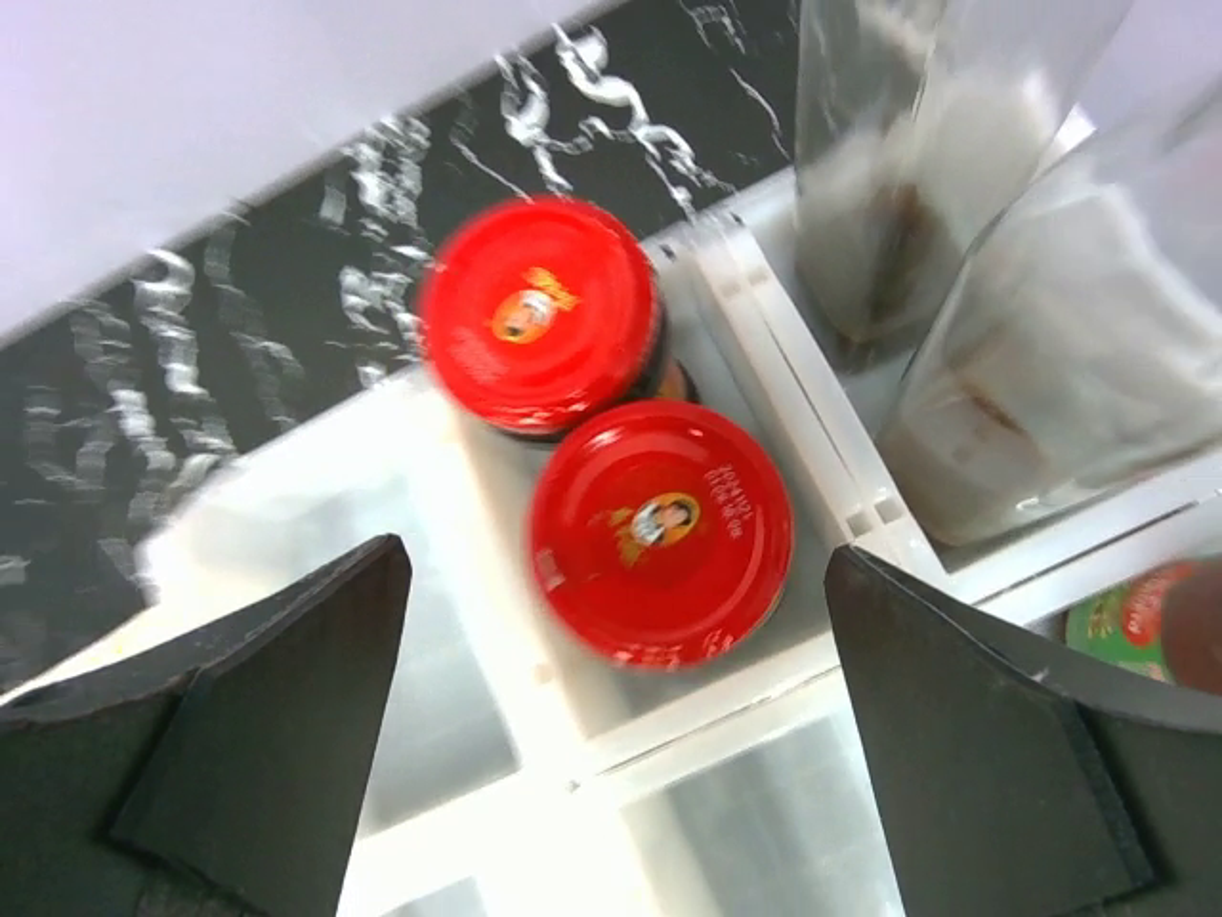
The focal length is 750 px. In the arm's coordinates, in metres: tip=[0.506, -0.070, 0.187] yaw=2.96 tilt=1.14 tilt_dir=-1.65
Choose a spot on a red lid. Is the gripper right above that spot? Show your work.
Red lid: at (659, 514)
Spot straight below the gripper: (639, 580)
Offset right in the picture ≈ 0.005 m
Offset up in the picture ≈ 0.015 m
Picture right, in the arm's axes = (cos(yaw), sin(yaw)) = (cos(2.96), sin(2.96)) = (-0.984, 0.181)
Picture up, in the arm's axes = (-sin(yaw), cos(yaw)) = (-0.181, -0.984)
Move = offset right * picture right + offset up * picture up = 0.005 * (-0.984, 0.181) + 0.015 * (-0.181, -0.984) = (-0.008, -0.014) m
Goal = tip + move = (0.506, -0.070) + (-0.008, -0.014) = (0.498, -0.084) m
Length of the move = sqrt((-0.008)^2 + (-0.014)^2) = 0.016 m
Lined up (within 0.02 m)? 0.016 < 0.02, so yes
